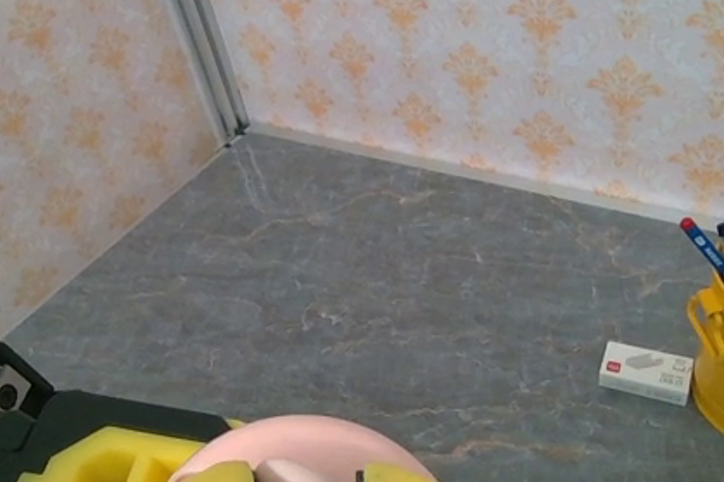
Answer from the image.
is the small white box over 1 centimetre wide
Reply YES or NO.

YES

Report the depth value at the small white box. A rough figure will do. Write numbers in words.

forty-five centimetres

